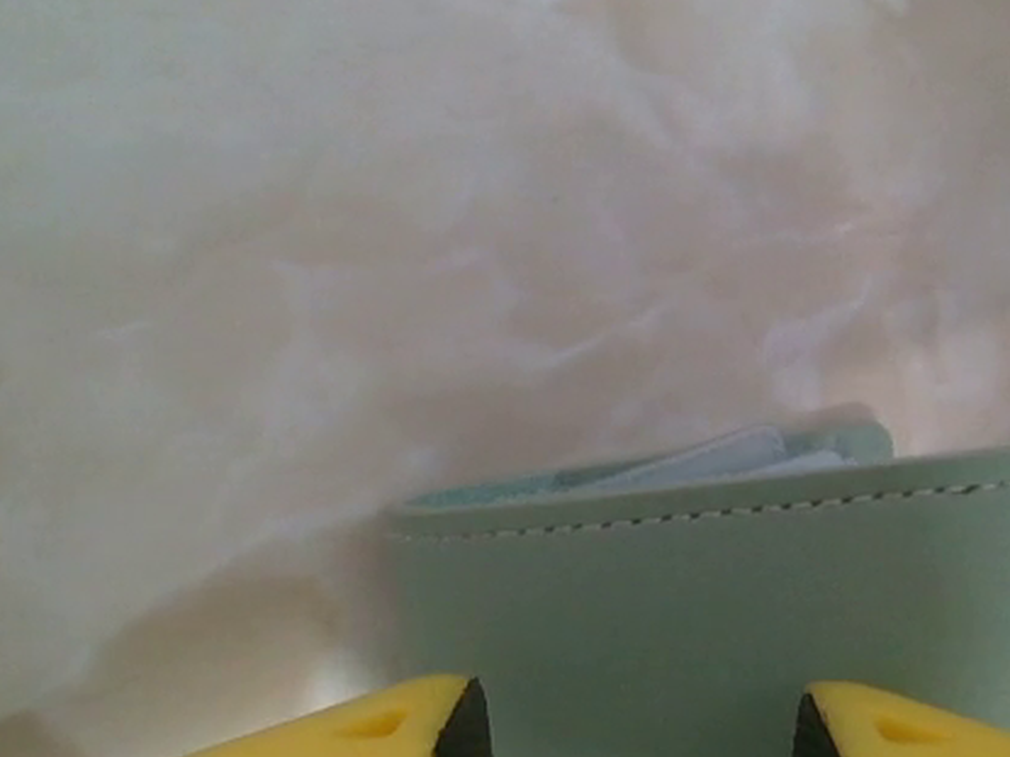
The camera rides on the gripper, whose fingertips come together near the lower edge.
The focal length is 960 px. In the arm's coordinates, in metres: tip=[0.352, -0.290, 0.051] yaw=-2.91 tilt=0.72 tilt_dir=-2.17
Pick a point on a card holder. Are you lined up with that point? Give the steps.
Card holder: pixel (845, 612)
Spot straight below the gripper: (607, 705)
Error right in the image ≈ 0.017 m
Error up in the image ≈ 0.011 m
Image right, in the arm's axes = (cos(yaw), sin(yaw)) = (cos(-2.91), sin(-2.91)) = (-0.973, -0.230)
Image up, in the arm's axes = (-sin(yaw), cos(yaw)) = (0.230, -0.973)
Move = error right * image right + error up * image up = 0.017 * (-0.973, -0.230) + 0.011 * (0.230, -0.973) = (-0.014, -0.015) m
Goal = tip + move = (0.352, -0.290) + (-0.014, -0.015) = (0.338, -0.305) m
Distance to move = sqrt((-0.014)^2 + (-0.015)^2) = 0.021 m
Lined up (within 0.02 m)? 0.021 >= 0.02, so no
